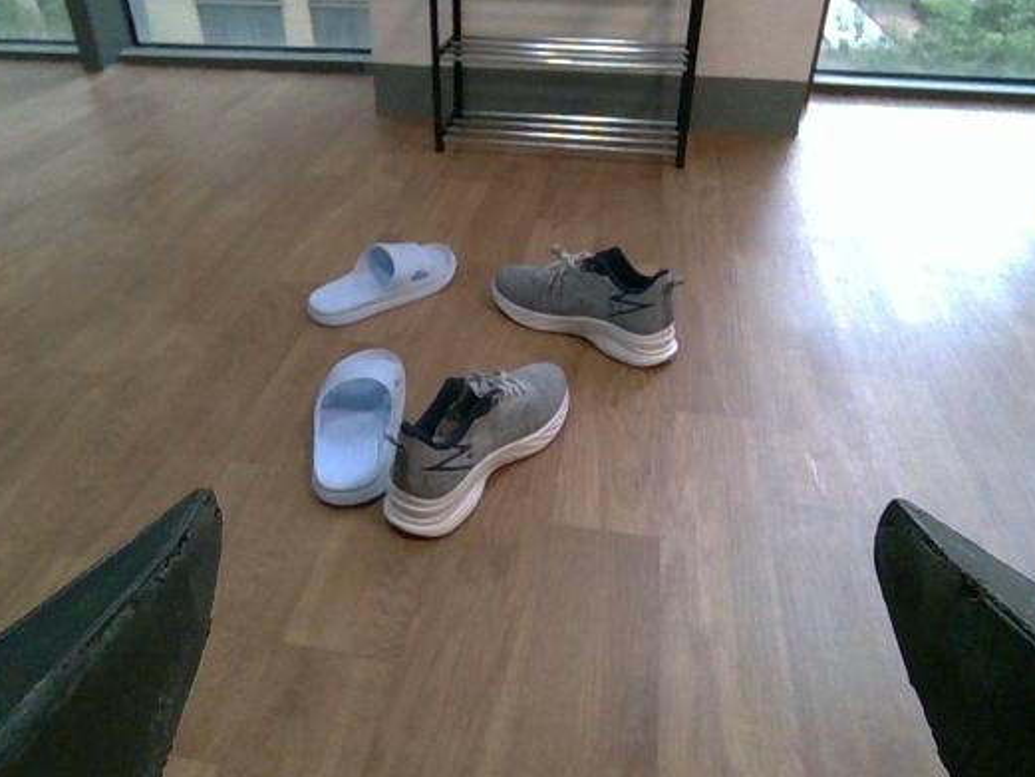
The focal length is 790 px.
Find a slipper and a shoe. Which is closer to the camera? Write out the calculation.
Slipper: at (394, 273), depth ≈ 107.7 cm
Shoe: at (491, 420), depth ≈ 76.3 cm
Comparison: 76.3 < 107.7
Closer: shoe
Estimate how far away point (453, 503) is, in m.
0.741
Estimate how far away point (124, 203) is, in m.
1.403
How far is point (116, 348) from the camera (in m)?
1.012
